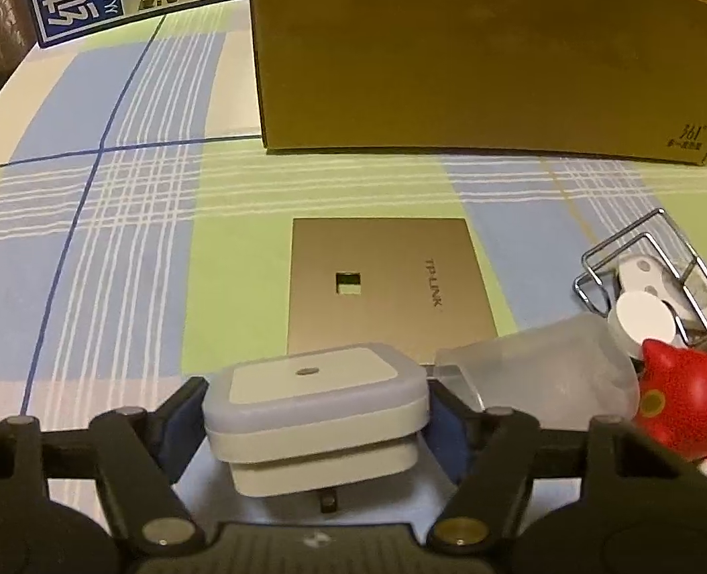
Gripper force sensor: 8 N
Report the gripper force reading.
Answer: 8 N
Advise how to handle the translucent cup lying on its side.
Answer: Grip it gently by its sides, since it looks thin and could be squashed or roll away.
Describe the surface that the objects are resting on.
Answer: The objects are on a surface covered by a checked cloth in blue, green and pale colours.
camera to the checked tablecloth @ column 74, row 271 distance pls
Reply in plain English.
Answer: The camera sees the checked tablecloth @ column 74, row 271 at a depth of 0.227m.
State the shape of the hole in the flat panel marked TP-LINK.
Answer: Roughly square
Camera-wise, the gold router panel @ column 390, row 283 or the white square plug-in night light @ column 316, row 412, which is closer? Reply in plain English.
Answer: In the comparison between the gold router panel @ column 390, row 283 and the white square plug-in night light @ column 316, row 412, the closer to the camera is the white square plug-in night light.
